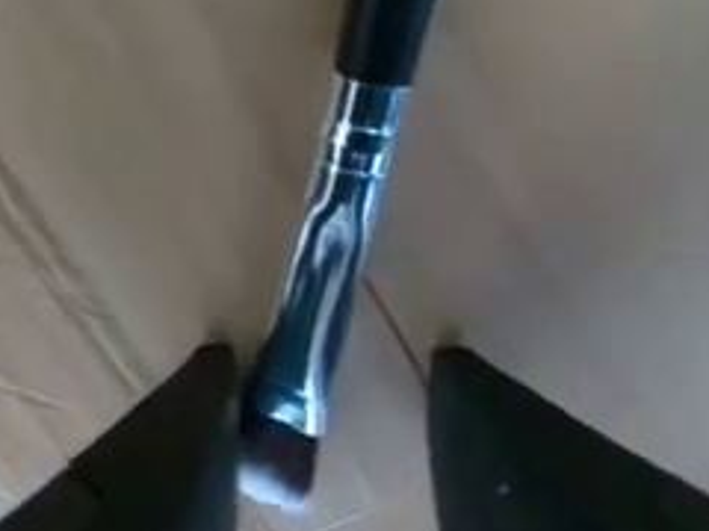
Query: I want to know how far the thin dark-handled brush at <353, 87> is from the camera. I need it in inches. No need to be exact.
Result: It's 3 inches away.
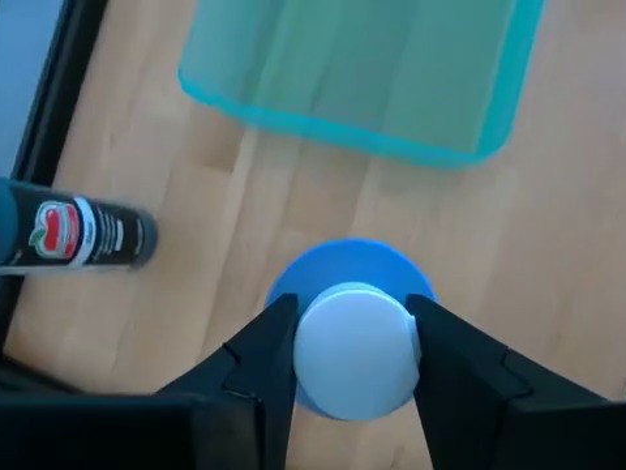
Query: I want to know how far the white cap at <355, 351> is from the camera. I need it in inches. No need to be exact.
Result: It's 3 inches away.
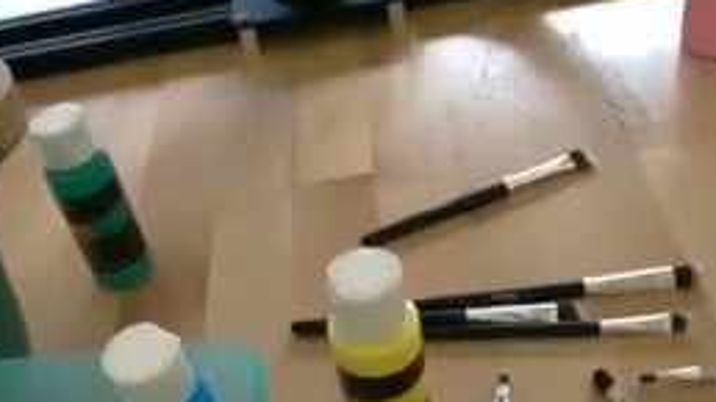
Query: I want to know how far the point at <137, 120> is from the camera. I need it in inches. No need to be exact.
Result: It's 24 inches away.
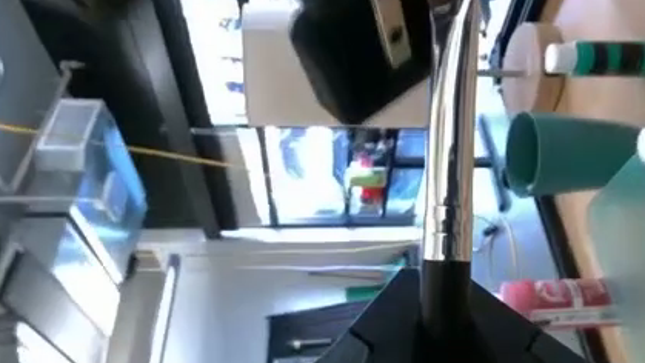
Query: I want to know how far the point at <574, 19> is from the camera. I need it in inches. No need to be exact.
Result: It's 24 inches away.
